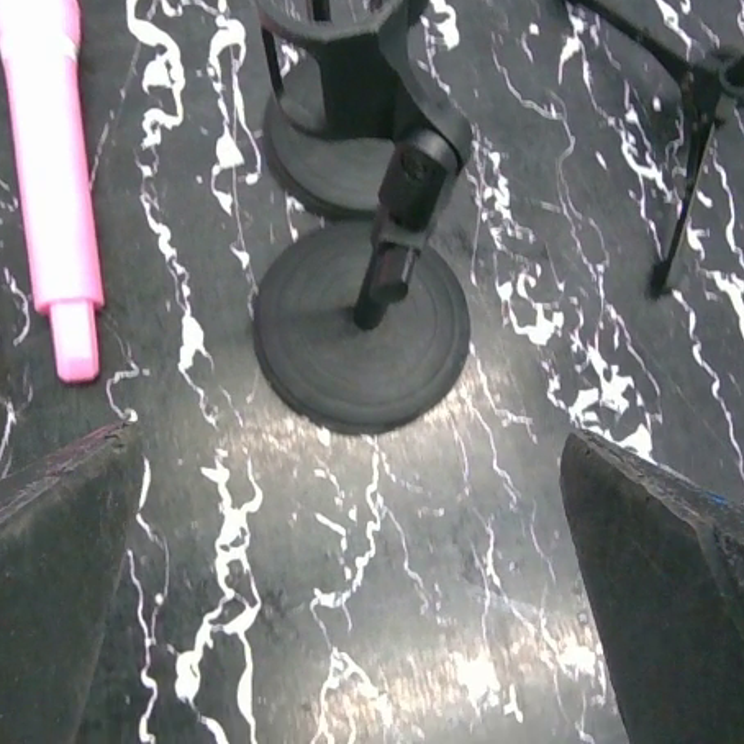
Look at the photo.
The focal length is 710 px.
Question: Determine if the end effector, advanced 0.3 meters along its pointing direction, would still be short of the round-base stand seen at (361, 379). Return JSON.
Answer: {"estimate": false}

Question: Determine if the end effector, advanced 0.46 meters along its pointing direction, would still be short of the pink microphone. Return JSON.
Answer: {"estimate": false}

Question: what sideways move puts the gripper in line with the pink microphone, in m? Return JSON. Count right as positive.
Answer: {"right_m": -0.163}

